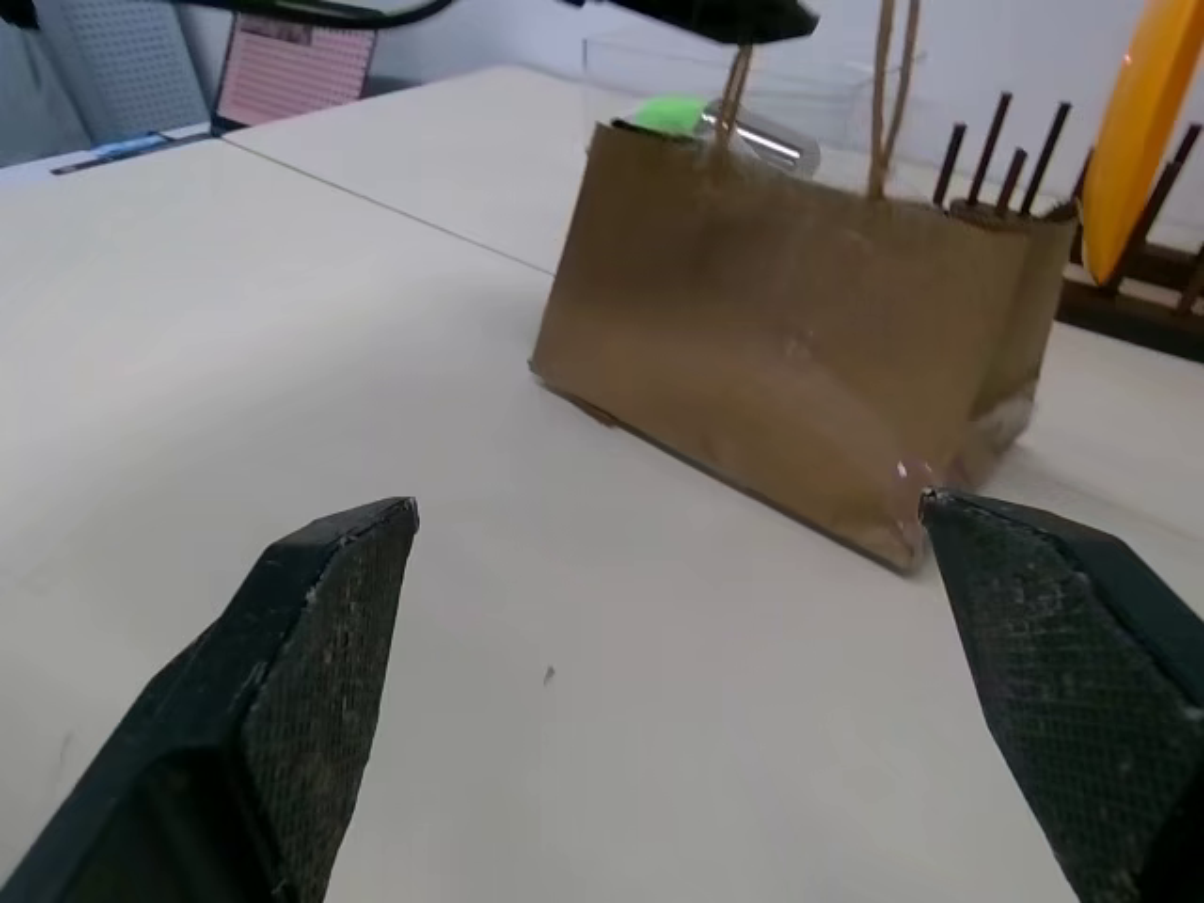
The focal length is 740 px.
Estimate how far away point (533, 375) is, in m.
0.38
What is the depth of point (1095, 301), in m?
0.43
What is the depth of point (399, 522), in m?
0.10
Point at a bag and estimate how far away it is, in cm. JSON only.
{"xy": [830, 347], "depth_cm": 27.7}
